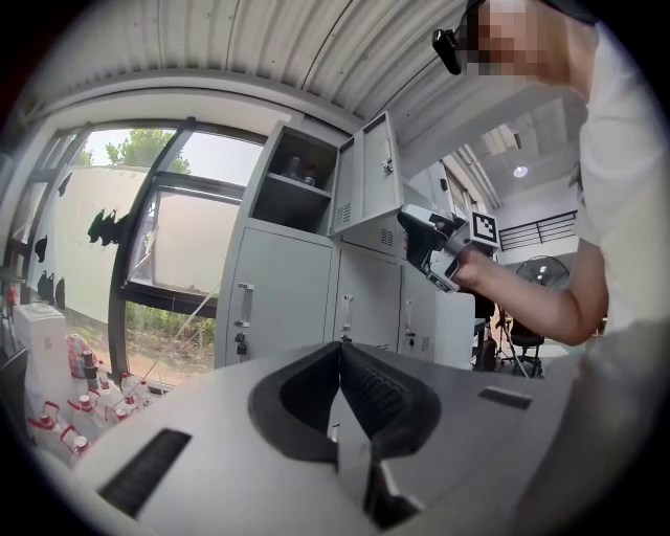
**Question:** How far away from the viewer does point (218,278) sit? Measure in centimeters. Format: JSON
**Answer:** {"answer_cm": 95.8}

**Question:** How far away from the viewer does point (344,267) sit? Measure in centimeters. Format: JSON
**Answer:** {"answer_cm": 50.8}

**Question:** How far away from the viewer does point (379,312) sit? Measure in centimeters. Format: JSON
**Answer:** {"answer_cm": 54.9}

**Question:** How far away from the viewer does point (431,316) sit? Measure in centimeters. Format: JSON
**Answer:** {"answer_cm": 70.7}

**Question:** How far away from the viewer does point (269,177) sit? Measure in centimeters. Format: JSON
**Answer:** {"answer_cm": 47.7}

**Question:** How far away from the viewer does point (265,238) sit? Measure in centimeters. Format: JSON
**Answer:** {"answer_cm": 40.3}

